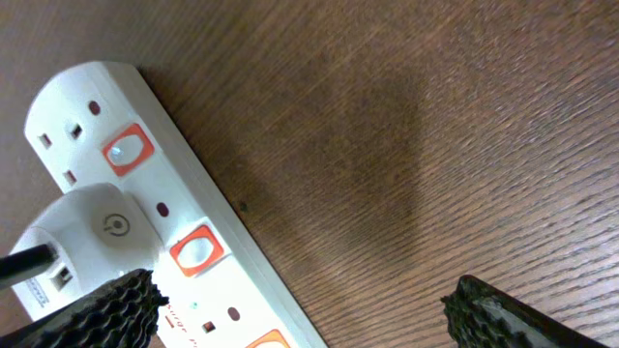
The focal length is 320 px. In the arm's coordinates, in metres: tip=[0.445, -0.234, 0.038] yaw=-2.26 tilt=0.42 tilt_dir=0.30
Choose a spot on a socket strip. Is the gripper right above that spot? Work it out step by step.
Socket strip: at (103, 135)
Spot straight below the gripper: (344, 232)
Offset right in the image ≈ -0.108 m
Offset up in the image ≈ 0.041 m
Image right, in the arm's axes = (cos(yaw), sin(yaw)) = (cos(-2.26), sin(-2.26)) = (-0.636, -0.772)
Image up, in the arm's axes = (-sin(yaw), cos(yaw)) = (0.772, -0.636)
Move = offset right * image right + offset up * image up = -0.108 * (-0.636, -0.772) + 0.041 * (0.772, -0.636) = (0.100, 0.057) m
Target = tip + move = (0.445, -0.234) + (0.100, 0.057) = (0.545, -0.177) m
Length of the move = sqrt(0.100^2 + 0.057^2) = 0.115 m
Lined up (within 0.02 m)? 0.115 >= 0.02, so no
